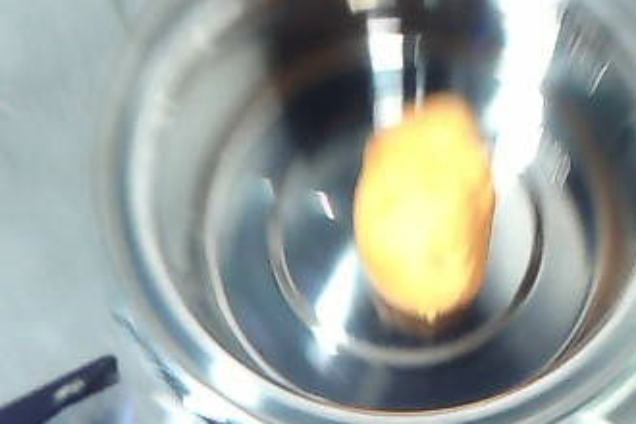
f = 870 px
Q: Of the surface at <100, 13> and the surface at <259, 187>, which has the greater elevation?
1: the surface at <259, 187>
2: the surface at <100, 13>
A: 1: the surface at <259, 187>
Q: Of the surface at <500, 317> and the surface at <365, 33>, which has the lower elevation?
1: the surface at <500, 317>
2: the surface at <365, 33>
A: 1: the surface at <500, 317>
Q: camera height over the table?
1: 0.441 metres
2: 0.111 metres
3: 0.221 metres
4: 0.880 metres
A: 1: 0.441 metres
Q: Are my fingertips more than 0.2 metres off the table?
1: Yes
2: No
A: 1: Yes
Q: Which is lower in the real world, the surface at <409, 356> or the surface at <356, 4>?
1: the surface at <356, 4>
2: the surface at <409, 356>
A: 2: the surface at <409, 356>
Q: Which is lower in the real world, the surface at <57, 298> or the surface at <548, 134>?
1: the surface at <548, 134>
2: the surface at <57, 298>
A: 2: the surface at <57, 298>
